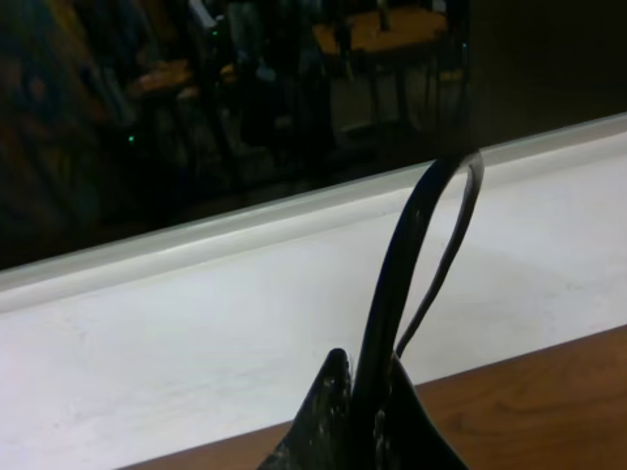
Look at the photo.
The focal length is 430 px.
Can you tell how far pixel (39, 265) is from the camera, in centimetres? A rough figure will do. 54 centimetres.
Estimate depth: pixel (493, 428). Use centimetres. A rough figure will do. 62 centimetres.
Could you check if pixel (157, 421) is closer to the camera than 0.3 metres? No.
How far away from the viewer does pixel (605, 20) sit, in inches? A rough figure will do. 18 inches.
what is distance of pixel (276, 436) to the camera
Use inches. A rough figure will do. 27 inches.
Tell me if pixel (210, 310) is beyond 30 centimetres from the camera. Yes.
